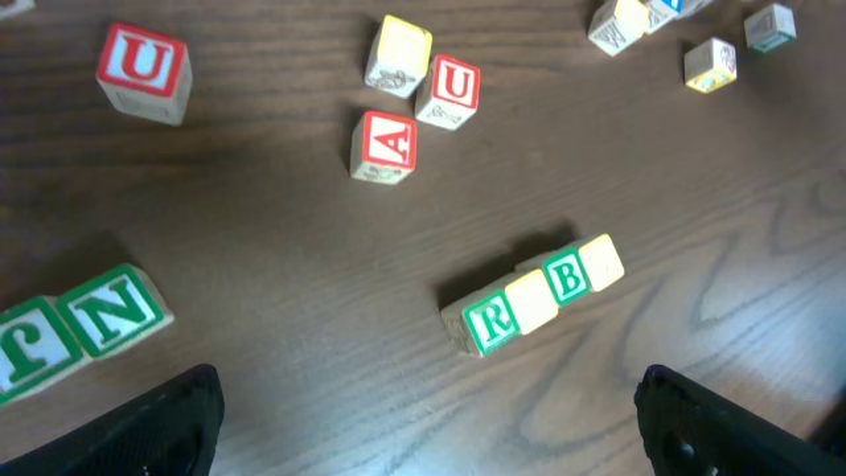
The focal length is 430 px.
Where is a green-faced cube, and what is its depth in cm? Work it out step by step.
Pixel: (113, 311)
Opposite edges: (95, 279), (132, 343)
Size in the image = sqrt((132 - 95)**2 + (343 - 279)**2) = 74 px
Real size ~ 3.0 cm
Distance = focal length * real size / size in the image = 430 * 3.0 / 74 = 17.4 cm
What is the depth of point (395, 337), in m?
0.249
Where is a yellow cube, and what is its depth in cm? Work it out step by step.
Pixel: (711, 58)
Opposite edges: (699, 44), (720, 86)
Size in the image = sqrt((720 - 699)**2 + (86 - 44)**2) = 47 px
Real size ~ 4.1 cm
Distance = focal length * real size / size in the image = 430 * 4.1 / 47 = 37.5 cm
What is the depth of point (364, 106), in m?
0.265
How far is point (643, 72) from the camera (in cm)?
37.3
